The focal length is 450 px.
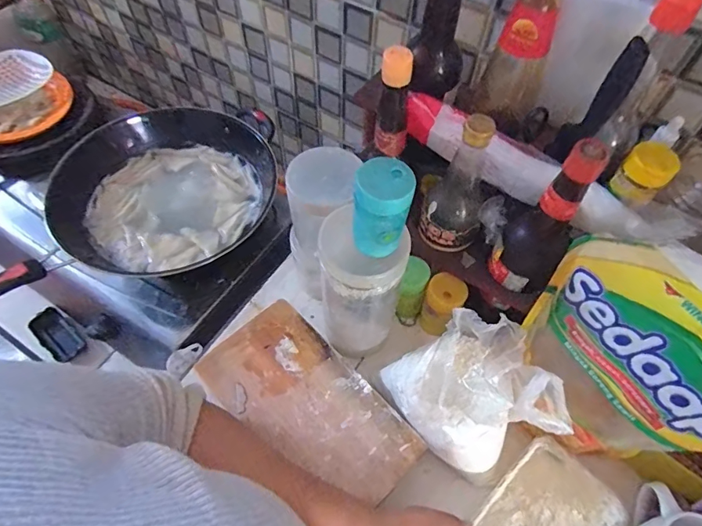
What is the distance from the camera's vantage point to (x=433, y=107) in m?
0.476

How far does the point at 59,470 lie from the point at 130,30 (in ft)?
3.243

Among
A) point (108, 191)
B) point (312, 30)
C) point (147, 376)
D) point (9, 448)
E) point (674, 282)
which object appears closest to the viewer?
point (9, 448)

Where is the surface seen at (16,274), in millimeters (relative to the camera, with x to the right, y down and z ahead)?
(-431, 14, 587)

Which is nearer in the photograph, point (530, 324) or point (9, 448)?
point (9, 448)

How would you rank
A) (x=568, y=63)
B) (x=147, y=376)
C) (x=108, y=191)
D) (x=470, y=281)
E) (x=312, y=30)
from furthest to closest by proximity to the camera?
(x=108, y=191)
(x=312, y=30)
(x=470, y=281)
(x=568, y=63)
(x=147, y=376)

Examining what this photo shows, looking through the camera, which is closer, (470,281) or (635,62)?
(635,62)

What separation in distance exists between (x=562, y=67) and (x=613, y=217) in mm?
168

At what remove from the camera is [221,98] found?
92.1cm

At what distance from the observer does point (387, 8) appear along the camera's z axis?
569 millimetres

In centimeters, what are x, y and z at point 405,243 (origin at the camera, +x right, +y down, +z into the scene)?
(5.2, -1.8, 41.8)

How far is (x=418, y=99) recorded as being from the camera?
476 millimetres

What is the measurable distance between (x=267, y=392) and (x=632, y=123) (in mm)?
470

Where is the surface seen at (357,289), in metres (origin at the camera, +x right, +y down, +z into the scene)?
(0.007, 0.025, 0.428)

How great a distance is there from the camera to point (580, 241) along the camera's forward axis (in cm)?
38.8

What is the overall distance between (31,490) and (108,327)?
1.925 ft

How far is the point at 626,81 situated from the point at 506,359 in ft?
0.926

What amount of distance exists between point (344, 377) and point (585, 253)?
285 mm

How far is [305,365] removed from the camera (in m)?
0.522

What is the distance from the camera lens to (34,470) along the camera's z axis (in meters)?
0.213

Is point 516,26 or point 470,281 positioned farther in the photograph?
point 470,281

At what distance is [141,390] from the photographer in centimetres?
37.7

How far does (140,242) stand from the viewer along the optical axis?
27.68 inches
